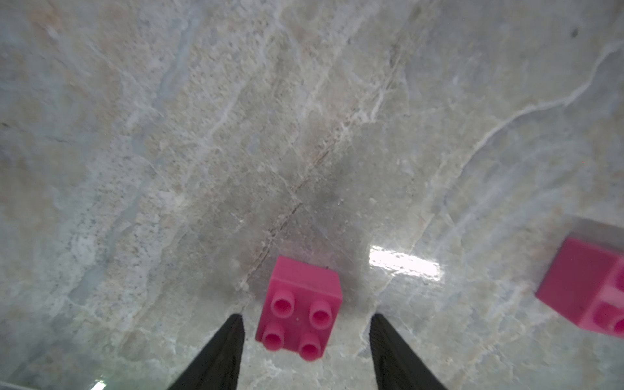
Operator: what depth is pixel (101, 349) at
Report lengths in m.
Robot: 0.125 metres
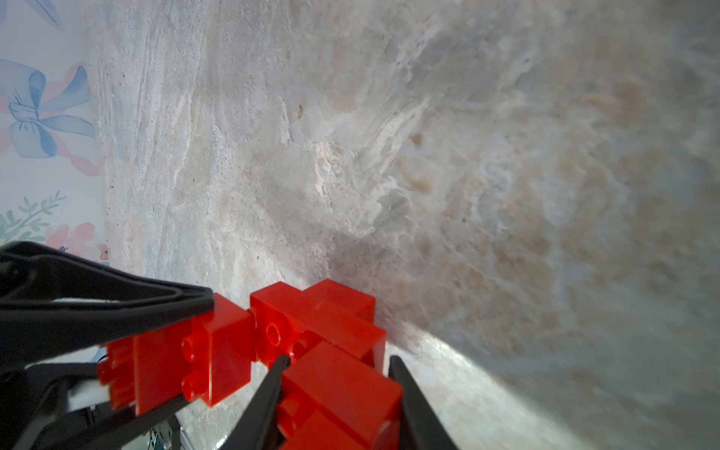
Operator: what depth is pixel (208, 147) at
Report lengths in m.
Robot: 0.204 metres
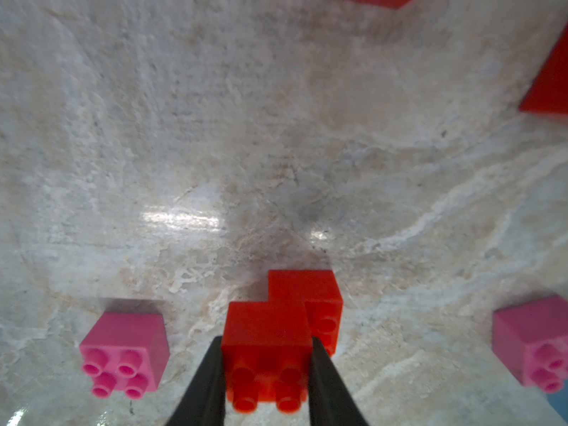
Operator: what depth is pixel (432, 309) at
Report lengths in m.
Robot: 0.130 metres
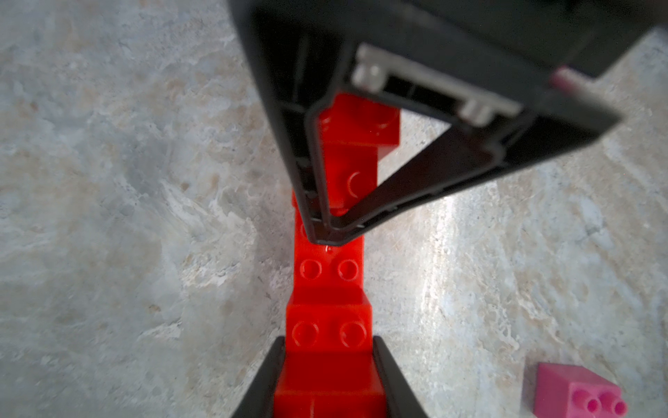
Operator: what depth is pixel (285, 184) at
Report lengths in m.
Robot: 0.142 metres
